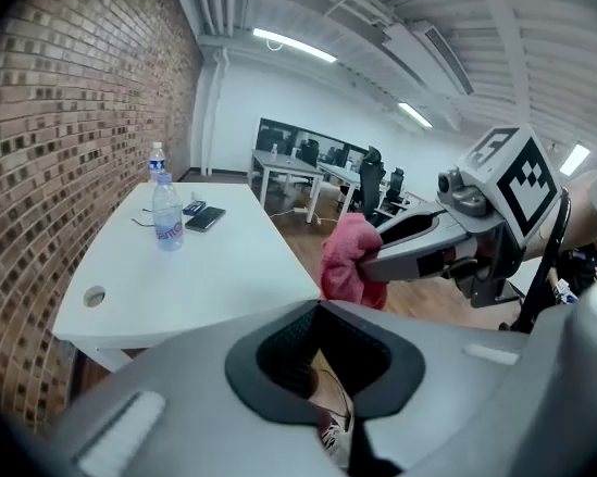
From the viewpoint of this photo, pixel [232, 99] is 250.1 cm away.
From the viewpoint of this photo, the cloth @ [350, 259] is 14.2 cm away.
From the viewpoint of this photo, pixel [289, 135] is 336.3 cm away.
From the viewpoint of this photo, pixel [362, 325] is 7.4 cm away.
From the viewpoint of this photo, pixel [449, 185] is 11.4 cm away.
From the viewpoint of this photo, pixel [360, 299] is 15.6 cm away.
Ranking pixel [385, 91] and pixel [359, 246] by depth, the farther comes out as pixel [385, 91].
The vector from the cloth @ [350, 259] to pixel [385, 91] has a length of 467.4 cm.
